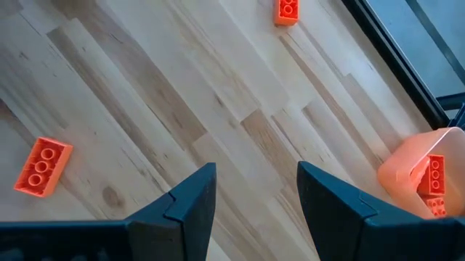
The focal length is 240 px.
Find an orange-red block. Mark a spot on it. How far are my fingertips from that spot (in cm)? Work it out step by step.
Where the fingertips would meet: at (260, 170), depth: about 10.9 cm
Orange-red block: at (51, 152), depth: about 28.5 cm
Ahead = object depth - fingertip depth = 28.5 - 10.9 = 17.6 cm
Right of the fingertips: about -23.8 cm
Down from the fingertips: about 0.8 cm
Distance = sqrt(ahead^2 + right^2 + down^2) = sqrt(17.6^2 + (-23.8)^2 + 0.8^2) = 29.6 cm
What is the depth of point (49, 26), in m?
0.307
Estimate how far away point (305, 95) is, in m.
0.377
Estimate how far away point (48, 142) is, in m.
0.279
